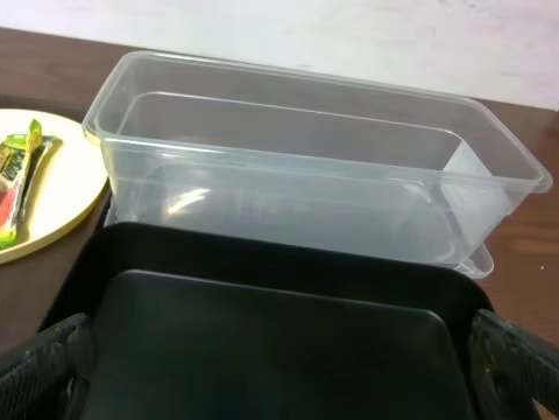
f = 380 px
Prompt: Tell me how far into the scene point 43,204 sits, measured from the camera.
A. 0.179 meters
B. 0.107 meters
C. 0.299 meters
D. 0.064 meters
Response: C.

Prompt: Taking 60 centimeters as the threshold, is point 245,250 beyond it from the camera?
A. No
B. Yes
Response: A.

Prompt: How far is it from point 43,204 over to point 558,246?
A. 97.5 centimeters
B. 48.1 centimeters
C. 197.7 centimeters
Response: B.

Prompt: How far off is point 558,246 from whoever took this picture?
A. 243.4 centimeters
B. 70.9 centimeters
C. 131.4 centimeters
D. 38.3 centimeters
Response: D.

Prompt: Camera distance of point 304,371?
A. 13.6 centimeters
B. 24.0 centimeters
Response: B.

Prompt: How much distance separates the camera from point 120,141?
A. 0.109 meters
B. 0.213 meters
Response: B.

